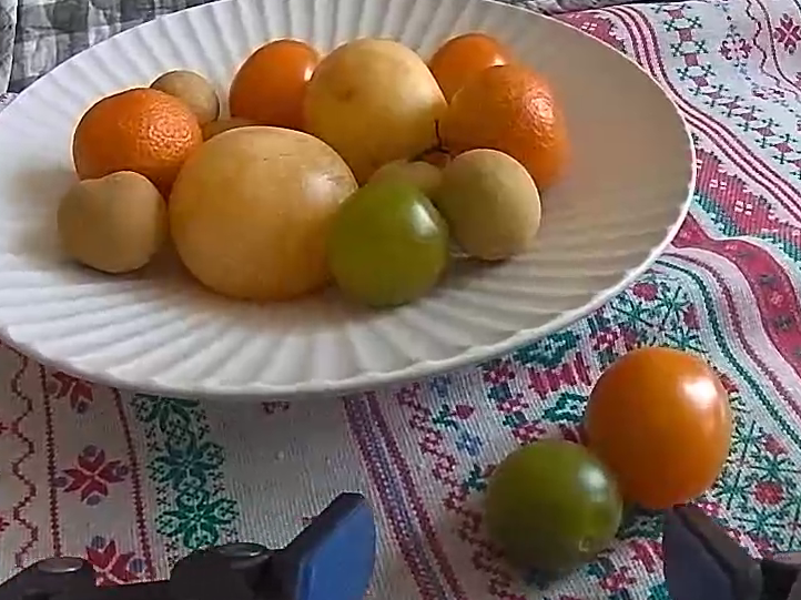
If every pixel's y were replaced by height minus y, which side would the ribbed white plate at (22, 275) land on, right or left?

left

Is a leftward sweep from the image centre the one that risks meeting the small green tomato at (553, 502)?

no

